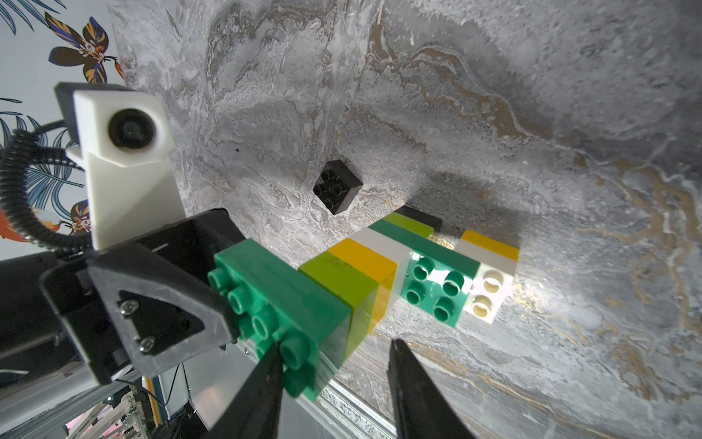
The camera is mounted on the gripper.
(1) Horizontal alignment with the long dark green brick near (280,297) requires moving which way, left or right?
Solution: That's left.
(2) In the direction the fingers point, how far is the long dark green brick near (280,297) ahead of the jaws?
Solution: 0.7cm in the pointing direction.
